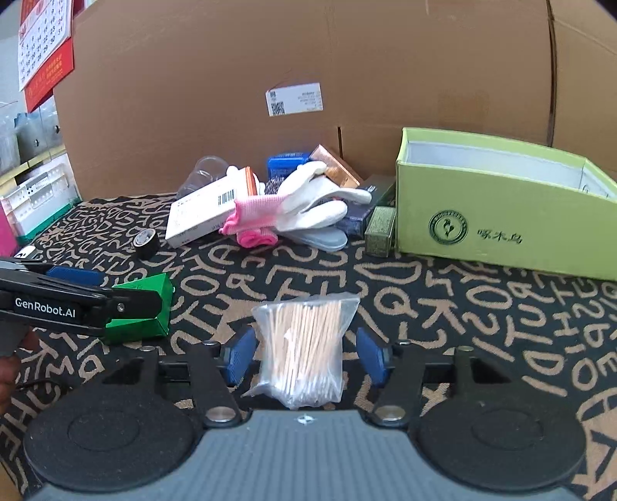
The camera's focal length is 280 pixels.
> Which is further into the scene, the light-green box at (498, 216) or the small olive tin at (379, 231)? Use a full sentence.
As for the light-green box at (498, 216) and the small olive tin at (379, 231), the farther away is the small olive tin.
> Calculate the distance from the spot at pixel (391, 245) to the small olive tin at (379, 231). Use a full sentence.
Measured point to point, the spot at pixel (391, 245) and the small olive tin at (379, 231) are 2.6 centimetres apart.
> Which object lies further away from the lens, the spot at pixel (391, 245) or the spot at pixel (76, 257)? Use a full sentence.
Comparing how far the spot at pixel (391, 245) and the spot at pixel (76, 257) are from the camera, the farther is the spot at pixel (76, 257).
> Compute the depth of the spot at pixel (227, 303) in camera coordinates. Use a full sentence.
The distance from the camera to the spot at pixel (227, 303) comes out to 22.5 centimetres.
